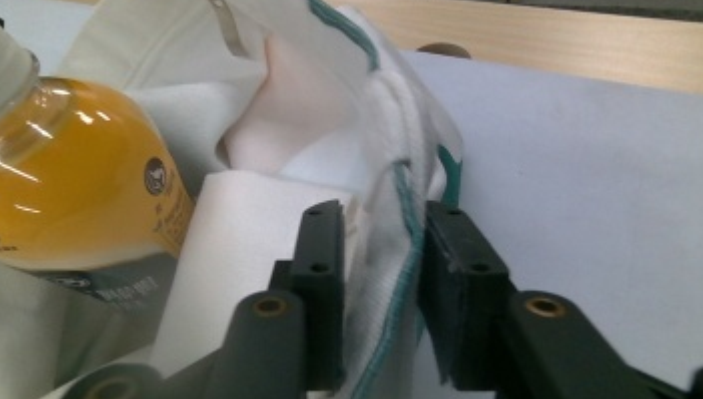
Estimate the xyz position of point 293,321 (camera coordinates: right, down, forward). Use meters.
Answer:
(-0.009, 0.019, 0.066)

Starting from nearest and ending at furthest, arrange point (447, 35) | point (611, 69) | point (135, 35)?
point (135, 35), point (611, 69), point (447, 35)

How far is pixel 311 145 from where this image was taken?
18.4cm

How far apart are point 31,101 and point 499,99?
246 millimetres

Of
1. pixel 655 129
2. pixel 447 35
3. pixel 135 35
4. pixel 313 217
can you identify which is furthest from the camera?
pixel 447 35

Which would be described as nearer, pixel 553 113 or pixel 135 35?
pixel 135 35

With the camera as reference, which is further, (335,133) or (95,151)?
(335,133)

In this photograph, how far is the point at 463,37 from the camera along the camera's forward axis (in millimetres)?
347

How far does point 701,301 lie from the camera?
19.3cm

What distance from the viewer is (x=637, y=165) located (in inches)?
9.28

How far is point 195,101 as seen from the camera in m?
0.174

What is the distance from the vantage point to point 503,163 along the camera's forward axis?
0.249 metres

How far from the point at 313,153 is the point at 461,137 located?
0.324 ft

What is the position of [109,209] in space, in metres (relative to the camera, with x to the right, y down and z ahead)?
(-0.067, 0.003, 0.119)

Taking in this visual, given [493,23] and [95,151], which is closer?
[95,151]

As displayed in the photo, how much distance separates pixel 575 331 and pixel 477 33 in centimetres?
32.7

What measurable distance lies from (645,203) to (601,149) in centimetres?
3.8

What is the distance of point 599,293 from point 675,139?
10.7 centimetres

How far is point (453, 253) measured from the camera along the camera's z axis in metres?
0.080

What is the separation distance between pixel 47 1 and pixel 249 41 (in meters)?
0.408

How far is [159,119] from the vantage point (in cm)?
16.8

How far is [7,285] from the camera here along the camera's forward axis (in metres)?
0.141

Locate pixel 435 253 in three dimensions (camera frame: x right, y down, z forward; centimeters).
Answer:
(1.7, 1.1, 8.6)
